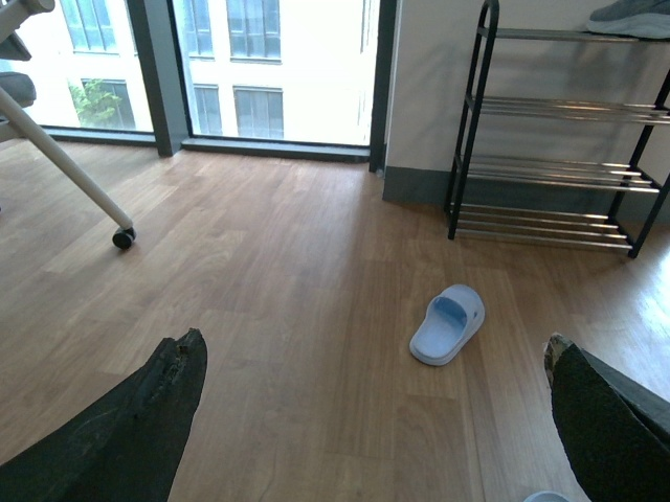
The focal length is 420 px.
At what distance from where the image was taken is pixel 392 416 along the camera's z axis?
673 mm

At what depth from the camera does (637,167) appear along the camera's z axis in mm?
1253

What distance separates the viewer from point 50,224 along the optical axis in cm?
117.2

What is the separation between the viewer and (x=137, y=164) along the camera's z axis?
157.5 cm

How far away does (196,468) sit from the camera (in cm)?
60.5

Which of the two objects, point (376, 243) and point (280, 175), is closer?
point (376, 243)

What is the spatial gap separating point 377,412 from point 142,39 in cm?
157.7

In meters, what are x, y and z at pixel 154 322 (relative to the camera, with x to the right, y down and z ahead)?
(-0.367, 0.134, 0.848)

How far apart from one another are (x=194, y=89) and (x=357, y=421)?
5.352 feet

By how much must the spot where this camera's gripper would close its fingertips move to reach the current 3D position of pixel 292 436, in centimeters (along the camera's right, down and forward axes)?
(-7.3, 25.6, 53.9)

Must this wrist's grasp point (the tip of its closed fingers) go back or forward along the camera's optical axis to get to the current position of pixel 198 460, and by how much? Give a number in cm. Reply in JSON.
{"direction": "forward", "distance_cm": 51.2}

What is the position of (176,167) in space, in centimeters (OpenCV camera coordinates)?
(-59.2, -33.4, 156.0)

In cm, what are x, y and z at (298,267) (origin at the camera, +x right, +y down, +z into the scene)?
(-8.6, 2.5, 101.8)

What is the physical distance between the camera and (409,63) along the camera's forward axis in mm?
1197

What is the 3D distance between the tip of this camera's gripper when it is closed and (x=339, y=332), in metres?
0.74

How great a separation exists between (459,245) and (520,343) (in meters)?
0.37

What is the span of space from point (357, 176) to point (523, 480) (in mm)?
1126

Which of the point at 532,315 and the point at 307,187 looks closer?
the point at 532,315

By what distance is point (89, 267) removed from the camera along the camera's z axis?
100.4 centimetres

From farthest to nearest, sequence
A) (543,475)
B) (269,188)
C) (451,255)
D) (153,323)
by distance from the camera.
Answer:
(269,188), (451,255), (153,323), (543,475)

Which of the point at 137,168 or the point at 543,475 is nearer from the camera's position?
the point at 543,475

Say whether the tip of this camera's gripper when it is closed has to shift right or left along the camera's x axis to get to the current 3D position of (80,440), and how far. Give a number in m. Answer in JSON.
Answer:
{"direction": "left", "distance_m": 0.048}

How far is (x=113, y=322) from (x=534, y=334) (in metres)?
0.85

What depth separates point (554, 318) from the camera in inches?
34.33

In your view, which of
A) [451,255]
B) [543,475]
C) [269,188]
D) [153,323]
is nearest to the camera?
[543,475]

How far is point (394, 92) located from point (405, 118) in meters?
0.09

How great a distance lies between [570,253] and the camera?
1091mm
